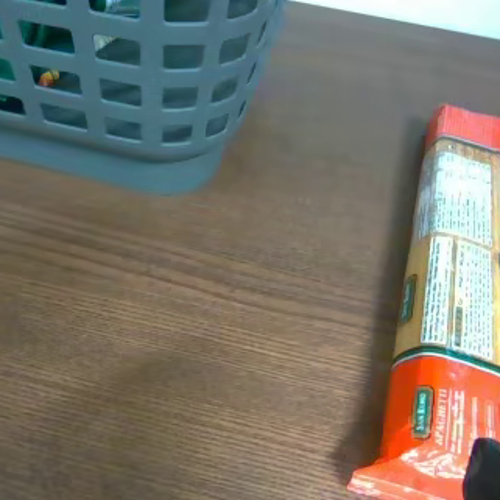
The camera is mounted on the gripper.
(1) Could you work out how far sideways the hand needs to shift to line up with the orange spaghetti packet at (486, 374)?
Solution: 11.5 cm to the right
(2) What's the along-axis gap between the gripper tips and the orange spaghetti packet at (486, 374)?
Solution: 10.8 cm
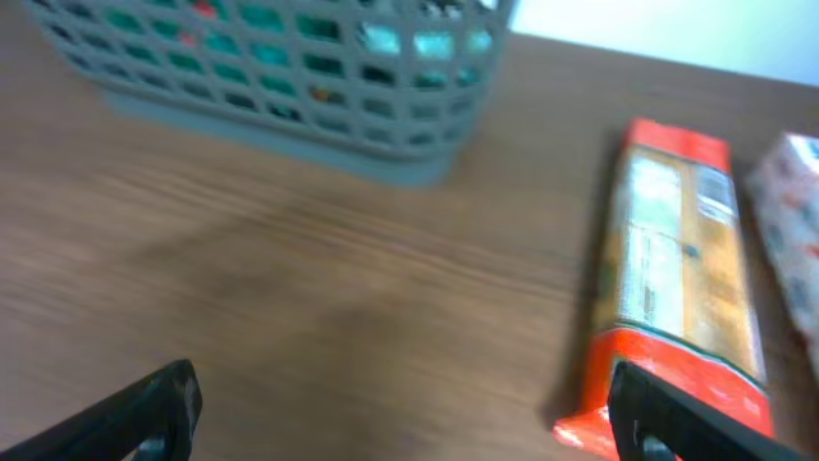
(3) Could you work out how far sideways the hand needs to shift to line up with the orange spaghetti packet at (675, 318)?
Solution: 14.6 cm to the right
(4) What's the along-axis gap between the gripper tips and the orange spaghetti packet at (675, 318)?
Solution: 11.3 cm
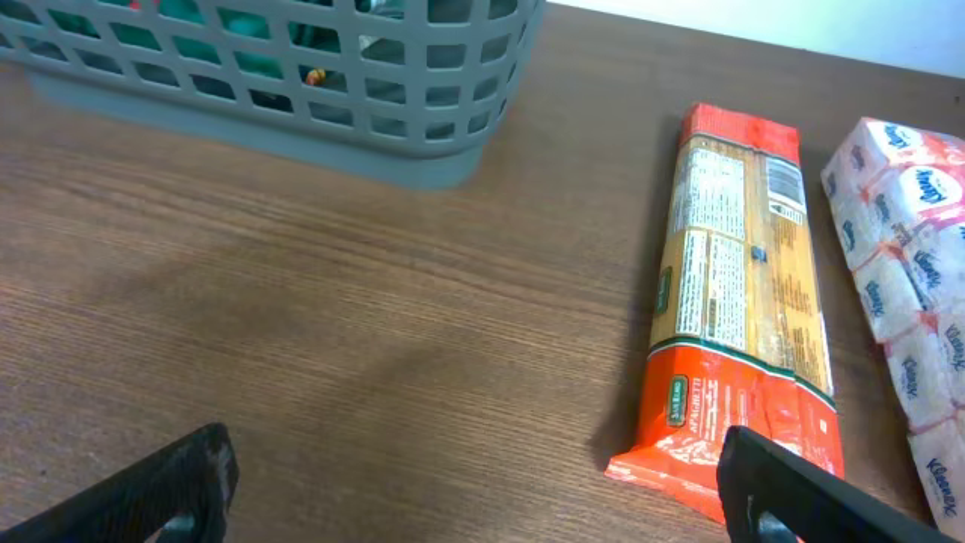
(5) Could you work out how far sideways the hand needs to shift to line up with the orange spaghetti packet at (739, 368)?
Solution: 11.5 cm to the right
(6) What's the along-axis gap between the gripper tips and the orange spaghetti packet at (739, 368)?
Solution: 10.7 cm
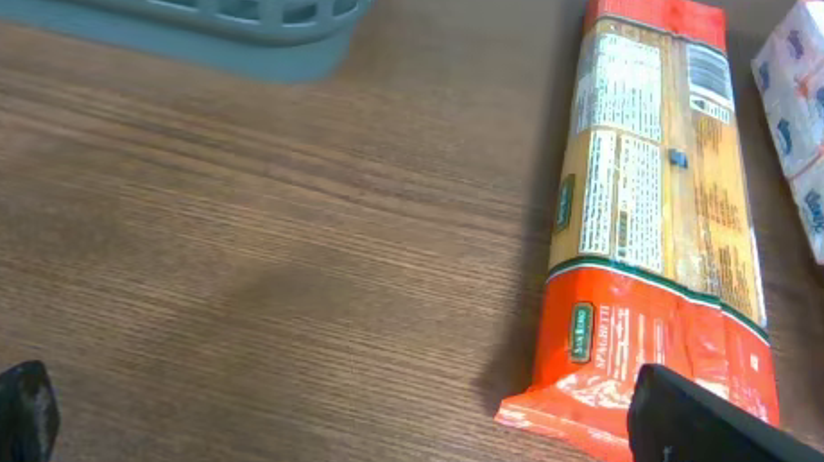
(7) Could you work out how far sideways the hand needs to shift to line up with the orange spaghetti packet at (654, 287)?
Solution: 11.6 cm to the right
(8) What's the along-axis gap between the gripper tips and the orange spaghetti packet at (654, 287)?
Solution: 11.0 cm
